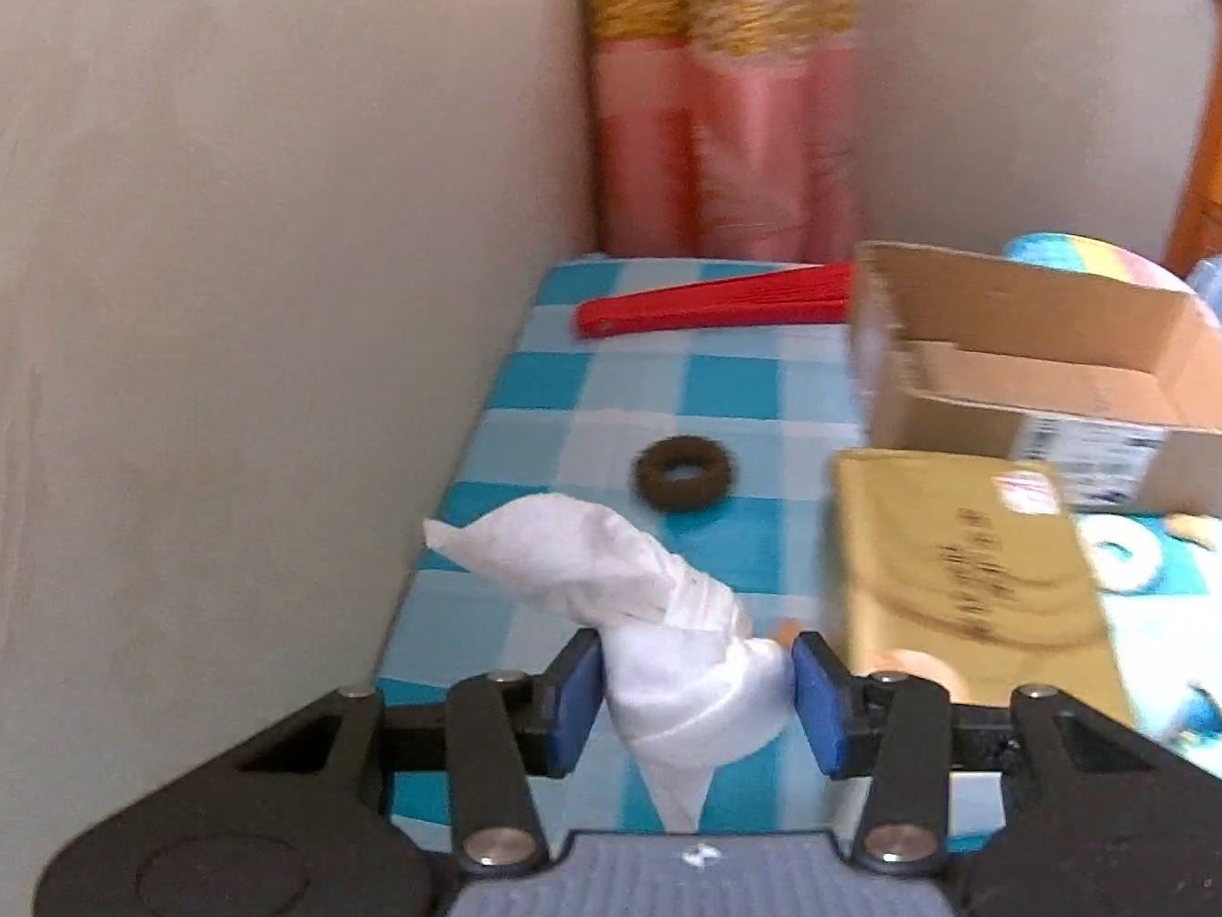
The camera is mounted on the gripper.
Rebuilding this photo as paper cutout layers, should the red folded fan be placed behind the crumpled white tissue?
Yes.

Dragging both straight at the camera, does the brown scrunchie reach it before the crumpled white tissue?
No.

